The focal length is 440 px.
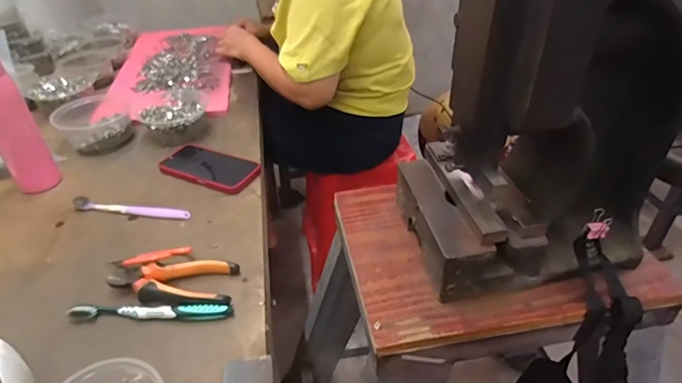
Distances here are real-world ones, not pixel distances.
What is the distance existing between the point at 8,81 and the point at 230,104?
38.6 cm

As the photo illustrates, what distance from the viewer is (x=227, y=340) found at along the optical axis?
19.01 inches

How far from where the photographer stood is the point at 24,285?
21.45 inches

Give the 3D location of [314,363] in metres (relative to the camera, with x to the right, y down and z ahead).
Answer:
(-0.063, 0.406, 1.036)

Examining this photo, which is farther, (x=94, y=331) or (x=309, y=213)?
(x=309, y=213)

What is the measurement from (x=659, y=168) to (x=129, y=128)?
857 mm

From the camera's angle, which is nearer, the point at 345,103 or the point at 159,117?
the point at 159,117

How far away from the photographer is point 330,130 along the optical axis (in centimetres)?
104.4

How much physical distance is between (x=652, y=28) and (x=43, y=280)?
0.75m

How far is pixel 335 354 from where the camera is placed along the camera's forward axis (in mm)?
1044

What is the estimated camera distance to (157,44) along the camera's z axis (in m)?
1.20

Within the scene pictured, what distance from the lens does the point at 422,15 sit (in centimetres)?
189.9

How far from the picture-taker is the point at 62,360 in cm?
45.3

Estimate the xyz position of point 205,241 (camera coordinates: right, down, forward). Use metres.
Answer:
(-0.187, 0.069, 0.607)

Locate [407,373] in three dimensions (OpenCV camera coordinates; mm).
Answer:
(82, 225, 541)

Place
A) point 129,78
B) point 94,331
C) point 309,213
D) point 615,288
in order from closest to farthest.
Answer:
point 94,331, point 615,288, point 129,78, point 309,213

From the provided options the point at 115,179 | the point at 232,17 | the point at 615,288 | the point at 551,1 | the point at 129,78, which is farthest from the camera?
the point at 232,17

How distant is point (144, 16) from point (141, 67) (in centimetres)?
85.9

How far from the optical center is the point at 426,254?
572 millimetres

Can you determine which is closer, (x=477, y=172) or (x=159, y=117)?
(x=477, y=172)

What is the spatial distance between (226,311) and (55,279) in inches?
9.38

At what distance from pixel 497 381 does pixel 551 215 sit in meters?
0.71

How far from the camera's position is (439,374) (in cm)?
56.0
